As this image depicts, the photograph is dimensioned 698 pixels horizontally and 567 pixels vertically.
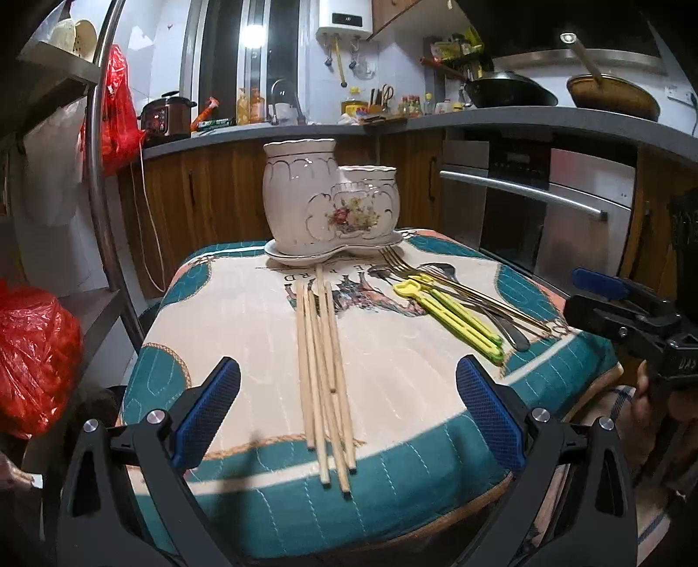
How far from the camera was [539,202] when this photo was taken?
1.463ft

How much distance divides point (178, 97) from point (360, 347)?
55.39 inches

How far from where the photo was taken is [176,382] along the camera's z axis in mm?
148

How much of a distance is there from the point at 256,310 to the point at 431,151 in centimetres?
79.9

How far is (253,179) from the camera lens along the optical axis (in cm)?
102.7

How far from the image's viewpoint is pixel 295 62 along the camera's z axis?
136.3 centimetres

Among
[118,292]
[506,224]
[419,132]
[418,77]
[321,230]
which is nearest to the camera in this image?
[321,230]

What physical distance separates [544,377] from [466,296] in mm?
119

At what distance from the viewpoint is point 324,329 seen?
21.1 centimetres

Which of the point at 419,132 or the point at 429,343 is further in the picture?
the point at 419,132

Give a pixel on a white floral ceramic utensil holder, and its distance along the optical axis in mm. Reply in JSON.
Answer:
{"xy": [325, 201], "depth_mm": 285}

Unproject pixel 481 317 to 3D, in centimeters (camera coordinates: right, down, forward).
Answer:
(12.2, 2.8, 21.8)

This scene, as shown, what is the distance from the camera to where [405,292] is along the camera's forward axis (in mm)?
259

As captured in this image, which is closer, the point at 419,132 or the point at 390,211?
the point at 390,211

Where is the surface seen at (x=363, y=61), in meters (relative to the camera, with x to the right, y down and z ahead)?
(0.116, -1.494, 1.318)

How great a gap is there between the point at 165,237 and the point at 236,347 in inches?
43.94

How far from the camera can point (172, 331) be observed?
20.0cm

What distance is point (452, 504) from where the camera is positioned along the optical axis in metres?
0.09
